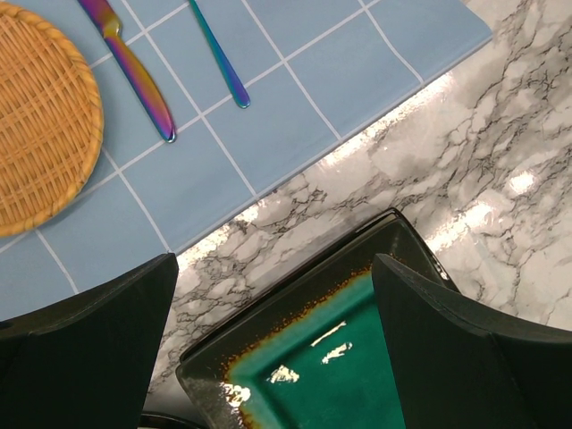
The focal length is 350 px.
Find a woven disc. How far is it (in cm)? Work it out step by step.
Location: (50, 102)
Edge pixels: (51, 25), (51, 216)
Apparent size = 216 - 25 = 191 px
Actual size ≈ 14.3 cm
Depth = focal length * actual size / apparent size = 350 * 14.3 / 191 = 26.2 cm
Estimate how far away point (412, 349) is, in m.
0.10
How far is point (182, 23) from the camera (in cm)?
28.5
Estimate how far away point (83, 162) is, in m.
0.26
